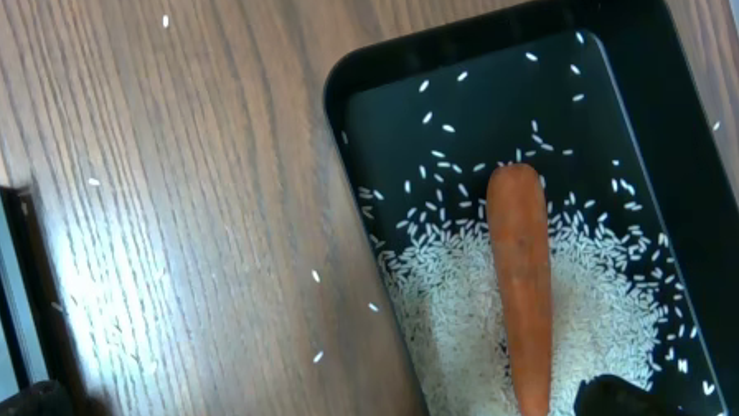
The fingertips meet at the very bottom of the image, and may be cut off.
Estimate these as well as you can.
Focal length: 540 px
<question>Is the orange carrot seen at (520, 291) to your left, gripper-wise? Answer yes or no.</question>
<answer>no</answer>
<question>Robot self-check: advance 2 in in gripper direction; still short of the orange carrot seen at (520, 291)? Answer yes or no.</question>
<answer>yes</answer>
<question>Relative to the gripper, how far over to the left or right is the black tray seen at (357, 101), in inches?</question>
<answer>0.6 in to the right.</answer>
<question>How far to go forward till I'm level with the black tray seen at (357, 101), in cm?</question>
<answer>20.7 cm in the pointing direction.</answer>
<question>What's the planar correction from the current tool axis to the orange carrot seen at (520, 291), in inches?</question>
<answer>The gripper should go 3.7 in to the right and 2.9 in down.</answer>
